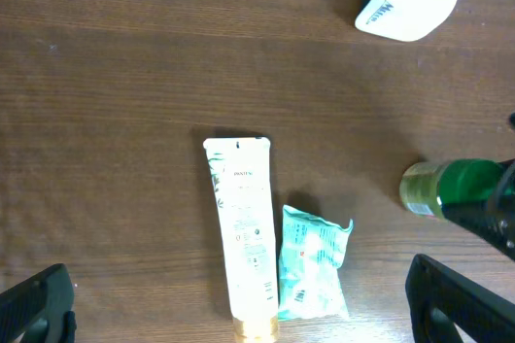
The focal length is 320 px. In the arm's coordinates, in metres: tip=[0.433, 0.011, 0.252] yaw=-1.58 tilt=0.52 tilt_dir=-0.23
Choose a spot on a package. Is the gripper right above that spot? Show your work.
Package: pixel (314, 237)
Going straight down, the gripper lands at: (202, 210)
Error right in the picture ~ 0.116 m
Error up in the picture ~ -0.025 m
Picture right, in the arm's axes = (cos(yaw), sin(yaw)) = (cos(-1.58), sin(-1.58)) = (-0.009, -1.000)
Picture up, in the arm's axes = (-sin(yaw), cos(yaw)) = (1.000, -0.009)
Move = error right * picture right + error up * picture up = 0.116 * (-0.009, -1.000) + (-0.025) * (1.000, -0.009) = (-0.026, -0.116) m
Target = tip + move = (0.433, 0.011) + (-0.026, -0.116) = (0.407, -0.105) m
Length of the move = sqrt((-0.026)**2 + (-0.116)**2) = 0.119 m
Lined up (within 0.02 m)? 0.119 >= 0.02, so no
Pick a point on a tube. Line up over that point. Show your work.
Tube: pixel (238, 154)
Going straight down, the gripper lands at: (202, 210)
Error right in the picture ~ 0.038 m
Error up in the picture ~ 0.061 m
Picture right, in the arm's axes = (cos(yaw), sin(yaw)) = (cos(-1.58), sin(-1.58)) = (-0.009, -1.000)
Picture up, in the arm's axes = (-sin(yaw), cos(yaw)) = (1.000, -0.009)
Move = error right * picture right + error up * picture up = 0.038 * (-0.009, -1.000) + 0.061 * (1.000, -0.009) = (0.061, -0.039) m
Target = tip + move = (0.433, 0.011) + (0.061, -0.039) = (0.494, -0.028) m
Length of the move = sqrt(0.061**2 + (-0.039)**2) = 0.072 m
Lined up already (within 0.02 m)? 0.072 >= 0.02, so no
